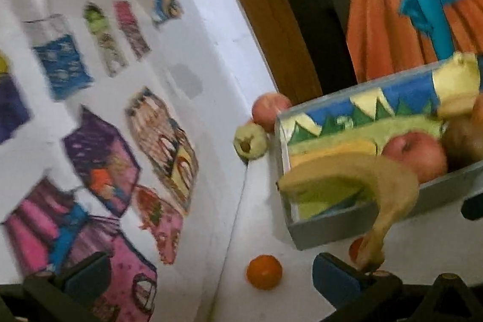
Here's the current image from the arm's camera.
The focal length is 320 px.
(1) In the frame, is the box seen at <399, 101> to the right or to the left of the small orange seen at <264, 270>?
Solution: Right.
(2) The banana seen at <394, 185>: which way does the small orange seen at <264, 270> have to move to get there, right or left?
Solution: Right.
(3) hey, quick one: if someone slid the banana over to the box seen at <399, 101>, would it be getting closer to the camera or farther from it?
Solution: Farther.
